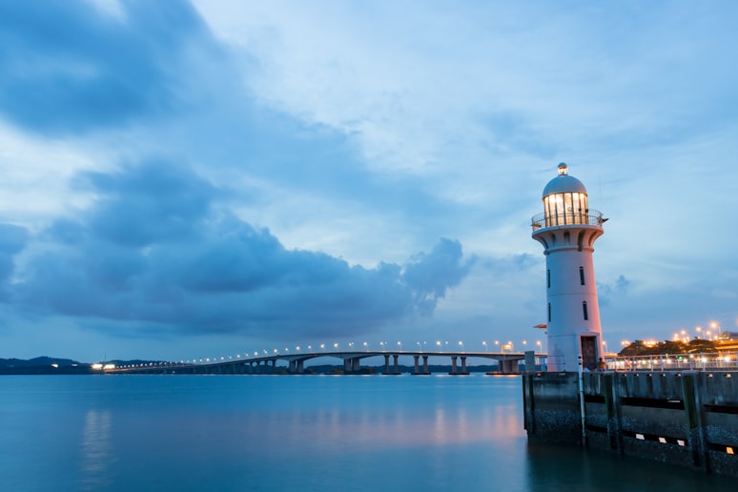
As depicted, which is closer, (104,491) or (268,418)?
(104,491)

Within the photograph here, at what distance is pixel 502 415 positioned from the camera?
6968 centimetres

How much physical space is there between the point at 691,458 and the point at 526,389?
11972 millimetres

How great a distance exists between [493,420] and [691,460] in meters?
38.0

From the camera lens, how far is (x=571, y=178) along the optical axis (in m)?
38.1

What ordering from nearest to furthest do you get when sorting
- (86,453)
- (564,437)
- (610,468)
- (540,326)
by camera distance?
(610,468)
(564,437)
(86,453)
(540,326)

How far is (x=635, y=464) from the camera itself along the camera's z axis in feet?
93.7

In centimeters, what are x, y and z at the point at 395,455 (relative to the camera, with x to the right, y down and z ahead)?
(178, 1393, 4033)

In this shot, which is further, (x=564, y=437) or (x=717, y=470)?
(x=564, y=437)

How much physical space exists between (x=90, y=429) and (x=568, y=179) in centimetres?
4992

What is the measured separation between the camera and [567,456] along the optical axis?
3228cm

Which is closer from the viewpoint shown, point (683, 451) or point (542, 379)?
point (683, 451)

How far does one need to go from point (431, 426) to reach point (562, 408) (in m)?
25.8

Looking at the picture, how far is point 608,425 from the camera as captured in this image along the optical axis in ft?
102

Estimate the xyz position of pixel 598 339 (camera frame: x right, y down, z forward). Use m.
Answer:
(13.91, 5.68, 36.38)

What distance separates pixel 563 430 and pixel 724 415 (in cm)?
1207

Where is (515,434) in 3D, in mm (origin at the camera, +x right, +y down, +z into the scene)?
(11695, 14989, 48057)

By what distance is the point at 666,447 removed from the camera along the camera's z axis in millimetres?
27311

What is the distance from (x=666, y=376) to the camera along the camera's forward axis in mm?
26760

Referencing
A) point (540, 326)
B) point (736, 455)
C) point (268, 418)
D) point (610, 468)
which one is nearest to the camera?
point (736, 455)

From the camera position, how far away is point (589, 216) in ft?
123

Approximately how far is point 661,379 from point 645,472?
425cm

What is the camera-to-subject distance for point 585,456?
31574 mm
